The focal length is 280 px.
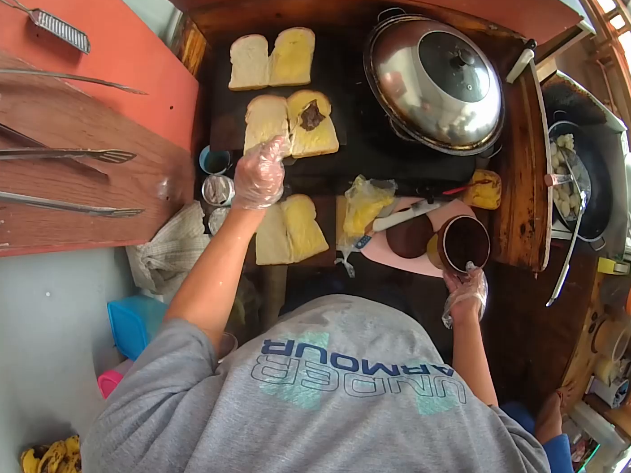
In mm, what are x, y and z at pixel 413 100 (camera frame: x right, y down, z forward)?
(189, -260, 459)

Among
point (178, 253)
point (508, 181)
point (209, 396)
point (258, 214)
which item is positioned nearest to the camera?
point (209, 396)

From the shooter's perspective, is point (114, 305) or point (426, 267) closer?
point (114, 305)

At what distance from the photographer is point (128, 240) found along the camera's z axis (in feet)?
1.304

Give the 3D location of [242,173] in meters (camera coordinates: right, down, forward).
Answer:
(-0.115, -0.100, 0.422)

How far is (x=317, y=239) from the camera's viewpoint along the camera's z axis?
0.674 m

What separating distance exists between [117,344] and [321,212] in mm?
586

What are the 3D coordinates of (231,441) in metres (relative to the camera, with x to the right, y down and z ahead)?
(-0.063, 0.158, 0.162)

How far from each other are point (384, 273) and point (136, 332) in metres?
1.054

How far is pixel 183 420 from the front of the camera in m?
0.169

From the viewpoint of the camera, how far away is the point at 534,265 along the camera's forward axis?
449 millimetres

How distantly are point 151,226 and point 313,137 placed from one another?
36.2 centimetres

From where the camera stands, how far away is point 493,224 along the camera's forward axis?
2.087 ft

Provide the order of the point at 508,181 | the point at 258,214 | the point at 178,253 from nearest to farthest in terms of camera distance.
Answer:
1. the point at 258,214
2. the point at 178,253
3. the point at 508,181

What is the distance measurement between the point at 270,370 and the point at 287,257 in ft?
1.438

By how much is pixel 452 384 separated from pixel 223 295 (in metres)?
0.343

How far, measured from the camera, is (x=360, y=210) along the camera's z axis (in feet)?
2.130

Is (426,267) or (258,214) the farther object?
(426,267)

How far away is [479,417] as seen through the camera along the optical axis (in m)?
0.211

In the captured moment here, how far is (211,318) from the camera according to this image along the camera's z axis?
38.1 centimetres

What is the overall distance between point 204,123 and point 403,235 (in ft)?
1.872

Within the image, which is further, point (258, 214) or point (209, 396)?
point (258, 214)

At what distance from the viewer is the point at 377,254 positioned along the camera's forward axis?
0.686 meters
